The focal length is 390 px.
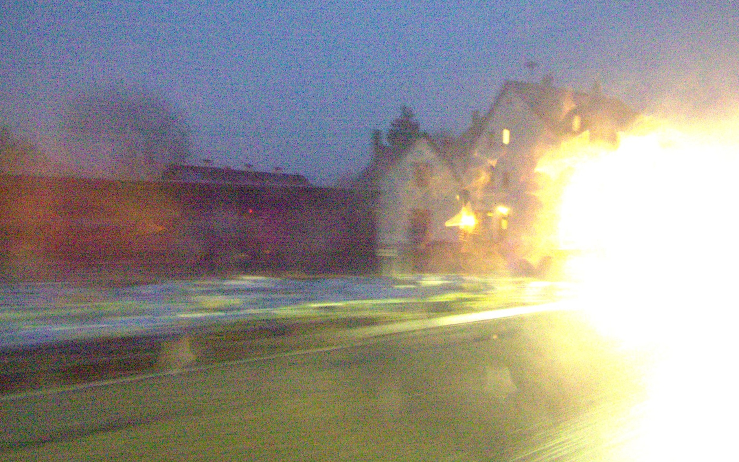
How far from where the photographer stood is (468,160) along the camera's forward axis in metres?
40.9

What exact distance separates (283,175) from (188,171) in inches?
393

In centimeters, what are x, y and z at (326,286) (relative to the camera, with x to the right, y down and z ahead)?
(-121, 151, 1107)

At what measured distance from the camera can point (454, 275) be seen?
12.6 metres

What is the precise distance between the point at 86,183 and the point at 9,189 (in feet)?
11.1

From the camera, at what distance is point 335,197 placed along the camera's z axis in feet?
83.6

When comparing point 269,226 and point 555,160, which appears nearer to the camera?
point 269,226

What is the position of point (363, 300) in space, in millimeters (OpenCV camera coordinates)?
(-132, 1385, 8008)

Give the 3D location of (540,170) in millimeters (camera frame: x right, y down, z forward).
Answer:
(13910, -4689, 31421)

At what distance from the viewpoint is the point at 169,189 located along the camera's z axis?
22784 millimetres

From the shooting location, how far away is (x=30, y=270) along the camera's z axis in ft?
46.3

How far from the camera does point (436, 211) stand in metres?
27.3

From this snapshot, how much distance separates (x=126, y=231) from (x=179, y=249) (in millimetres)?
2957

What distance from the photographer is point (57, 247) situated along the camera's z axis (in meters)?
22.1

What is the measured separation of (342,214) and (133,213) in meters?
12.3

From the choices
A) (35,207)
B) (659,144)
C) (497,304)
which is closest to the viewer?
(497,304)

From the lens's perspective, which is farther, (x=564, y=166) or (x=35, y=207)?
(x=564, y=166)

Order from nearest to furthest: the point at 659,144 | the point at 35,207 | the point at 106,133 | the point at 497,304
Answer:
the point at 497,304 → the point at 35,207 → the point at 106,133 → the point at 659,144

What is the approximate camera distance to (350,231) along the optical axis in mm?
25902

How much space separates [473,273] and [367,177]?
56.3 ft

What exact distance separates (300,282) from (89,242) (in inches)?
772

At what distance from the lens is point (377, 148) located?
1132 inches

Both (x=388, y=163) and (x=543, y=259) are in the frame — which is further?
(x=543, y=259)
